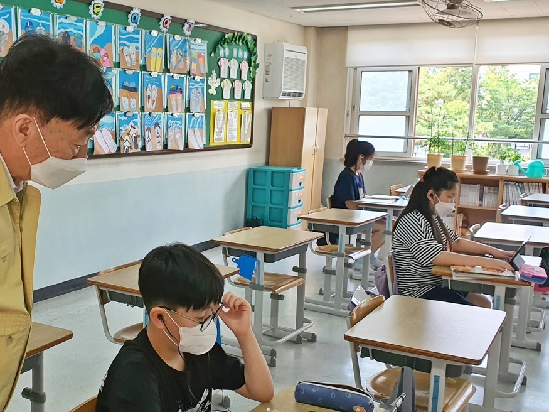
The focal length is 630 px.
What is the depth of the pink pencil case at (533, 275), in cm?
313.1
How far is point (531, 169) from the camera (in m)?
7.262
